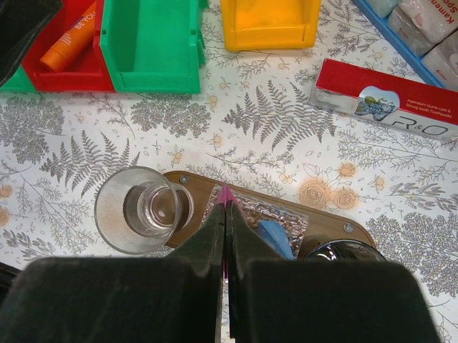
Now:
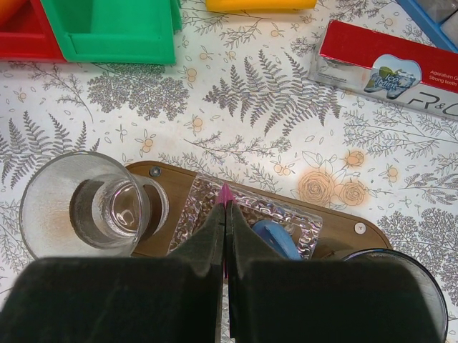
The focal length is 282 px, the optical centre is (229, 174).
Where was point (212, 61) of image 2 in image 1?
[229, 89]
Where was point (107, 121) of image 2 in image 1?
[146, 138]
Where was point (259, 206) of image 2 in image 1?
[260, 208]
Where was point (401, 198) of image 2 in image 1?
[386, 203]
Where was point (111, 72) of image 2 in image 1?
[149, 99]
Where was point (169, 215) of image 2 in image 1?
[194, 214]
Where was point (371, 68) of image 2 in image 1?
[357, 97]
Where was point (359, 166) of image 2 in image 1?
[351, 176]
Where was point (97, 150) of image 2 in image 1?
[138, 161]
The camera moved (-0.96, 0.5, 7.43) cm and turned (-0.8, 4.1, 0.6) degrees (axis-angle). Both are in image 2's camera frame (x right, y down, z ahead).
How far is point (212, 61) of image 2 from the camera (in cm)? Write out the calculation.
Same point in image 1: (229, 89)
Lens distortion: small
Without the rotation = (229, 89) rotated by (0.8, -4.1, -0.6) degrees = (208, 85)
Disparity in y = 85 - 61 = 24 px
Pixels from centre = 85 - 174 = -89 px
Depth = (focal length · move down - pixels from centre · move ahead) / disparity = (282 · 0.5 - (-89) · 7.43) / 24 = (141 - (-661.27)) / 24 = 802.27 / 24 = 33.4 cm
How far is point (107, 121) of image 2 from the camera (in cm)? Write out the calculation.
Same point in image 1: (146, 138)
Lens distortion: small
Without the rotation = (146, 138) rotated by (0.8, -4.1, -0.6) degrees = (123, 134)
Disparity in x = 123 - 107 = 16 px
Pixels from centre = 123 - 229 = -106 px
Depth = (focal length · move right - pixels from centre · move ahead) / disparity = (282 · (-0.96) - (-106) · 7.43) / 16 = (-270.72 - (-787.58)) / 16 = 516.86 / 16 = 32.3 cm
